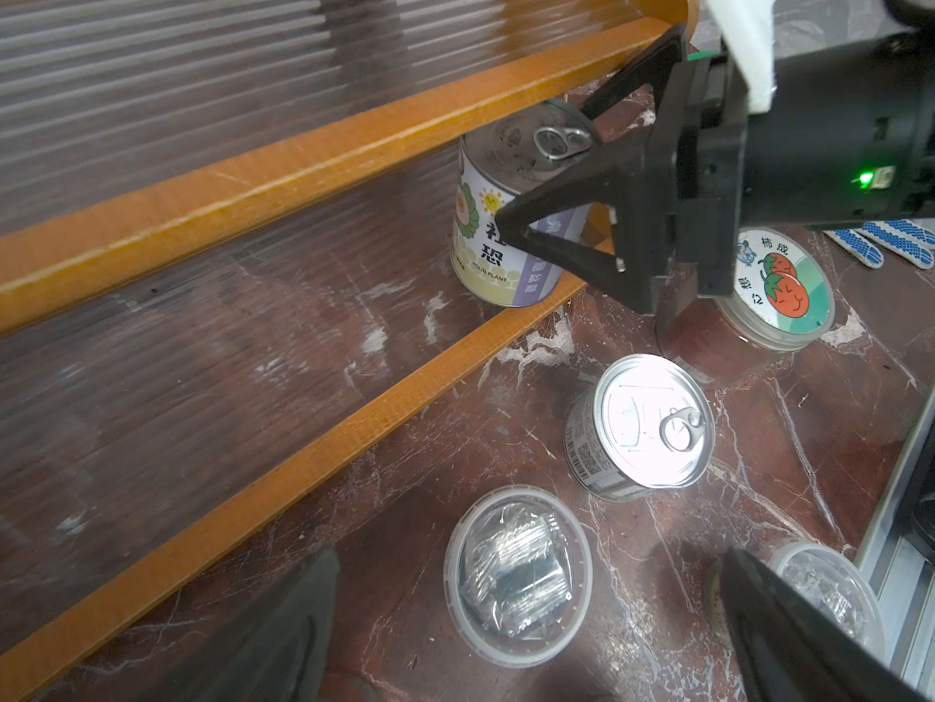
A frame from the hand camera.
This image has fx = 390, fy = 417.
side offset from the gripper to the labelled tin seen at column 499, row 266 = left 0.014 m
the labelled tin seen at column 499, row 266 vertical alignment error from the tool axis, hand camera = up 0.029 m
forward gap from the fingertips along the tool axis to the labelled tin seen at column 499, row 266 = 0.149 m
